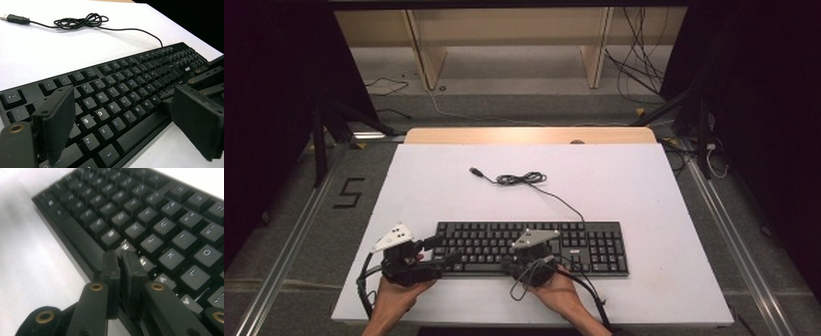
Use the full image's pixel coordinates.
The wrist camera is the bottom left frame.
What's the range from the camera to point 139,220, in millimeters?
136 mm.

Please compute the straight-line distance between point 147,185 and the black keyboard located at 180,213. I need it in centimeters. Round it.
5 cm.

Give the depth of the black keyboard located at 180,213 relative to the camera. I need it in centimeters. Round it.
13 cm.

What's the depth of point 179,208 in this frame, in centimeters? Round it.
13 cm.

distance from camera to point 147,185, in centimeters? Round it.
16 cm.

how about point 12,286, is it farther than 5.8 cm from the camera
Yes.

